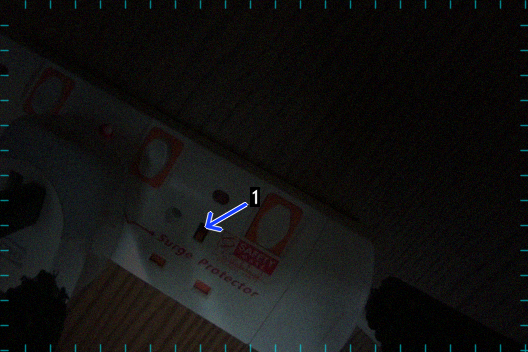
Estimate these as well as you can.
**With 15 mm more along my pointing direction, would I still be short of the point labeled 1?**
Yes

